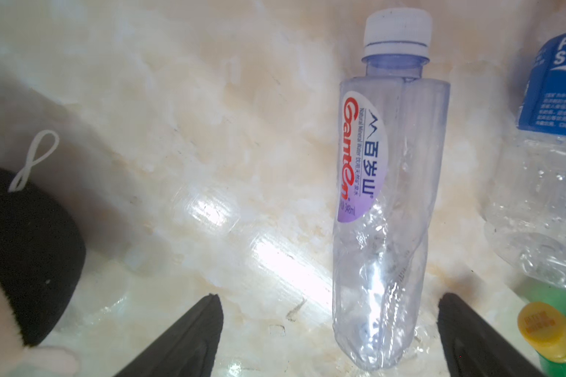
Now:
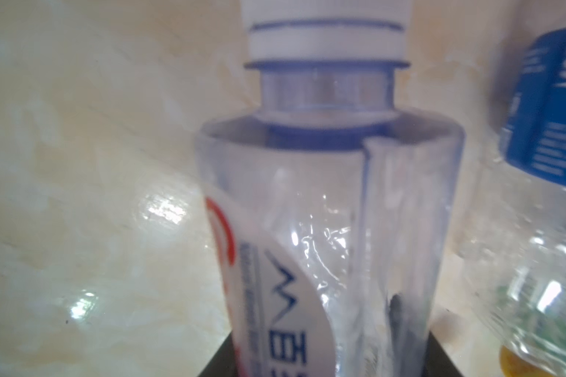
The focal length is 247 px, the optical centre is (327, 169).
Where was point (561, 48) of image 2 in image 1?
[554, 47]
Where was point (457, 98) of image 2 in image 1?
[484, 85]
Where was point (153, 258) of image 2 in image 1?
[267, 169]
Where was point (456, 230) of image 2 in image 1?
[482, 192]
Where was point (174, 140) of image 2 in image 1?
[298, 90]
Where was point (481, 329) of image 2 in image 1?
[504, 300]
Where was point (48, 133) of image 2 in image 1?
[235, 77]
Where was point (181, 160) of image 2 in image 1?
[299, 104]
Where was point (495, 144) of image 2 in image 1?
[514, 124]
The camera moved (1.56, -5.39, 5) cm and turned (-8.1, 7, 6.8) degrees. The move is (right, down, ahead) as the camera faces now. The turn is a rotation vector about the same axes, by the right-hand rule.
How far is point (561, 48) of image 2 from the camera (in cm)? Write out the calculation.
Match in image 1: (554, 47)
Lens distortion: small, but non-square pixels can throw off triangulation
Depth by eye ≈ 8.5 cm
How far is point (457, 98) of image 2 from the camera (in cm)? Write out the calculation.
Match in image 1: (484, 85)
Lens distortion: small
Without the rotation = (484, 85) rotated by (8.1, -7, -6.8) degrees = (440, 34)
Parallax in y = 34 − 98 = -64 px
Pixels from centre = 34 − 169 = -135 px
Depth = (focal length × move down − pixels from centre × move ahead) ÷ parallax = (247 × (-5.39) − (-135) × 5) ÷ (-64) = (-1331.33 − (-675)) ÷ (-64) = -656.33 ÷ (-64) = 10.3 cm
